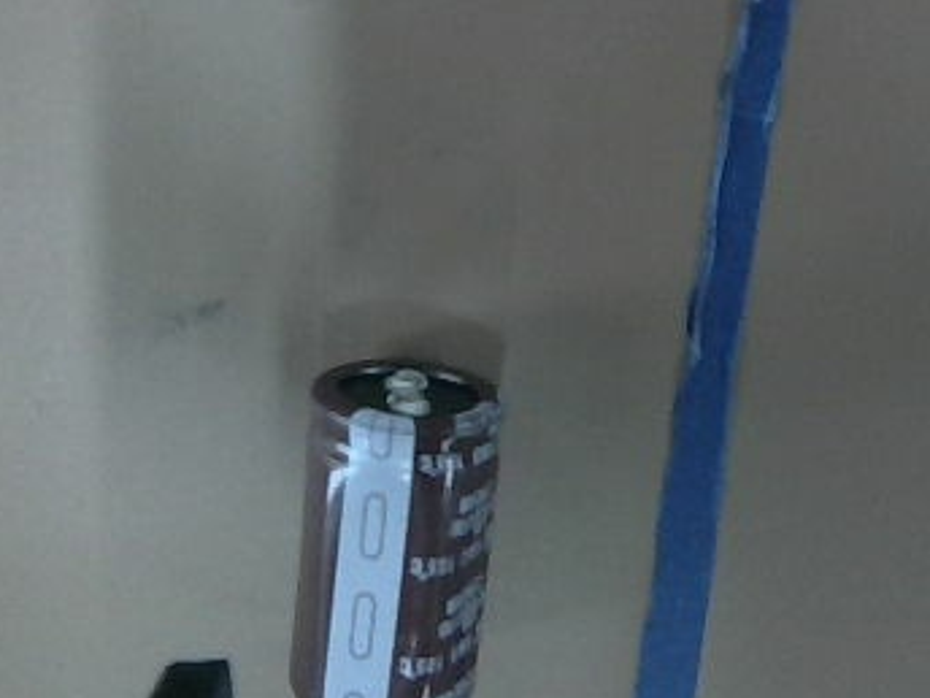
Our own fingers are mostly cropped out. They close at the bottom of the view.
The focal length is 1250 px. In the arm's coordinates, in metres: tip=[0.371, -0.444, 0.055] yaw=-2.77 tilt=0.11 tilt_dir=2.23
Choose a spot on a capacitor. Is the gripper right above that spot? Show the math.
Capacitor: at (406, 431)
Where the gripper would land: (570, 503)
Offset right in the image ≈ -0.026 m
Offset up in the image ≈ 0.025 m
Image right, in the arm's axes = (cos(yaw), sin(yaw)) = (cos(-2.77), sin(-2.77)) = (-0.932, -0.363)
Image up, in the arm's axes = (-sin(yaw), cos(yaw)) = (0.363, -0.932)
Move = offset right * image right + offset up * image up = -0.026 * (-0.932, -0.363) + 0.025 * (0.363, -0.932) = (0.033, -0.014) m
Goal = tip + move = (0.371, -0.444) + (0.033, -0.014) = (0.404, -0.458) m
Distance to move = sqrt(0.033^2 + (-0.014)^2) = 0.036 m
Lined up (within 0.02 m)? 0.036 >= 0.02, so no
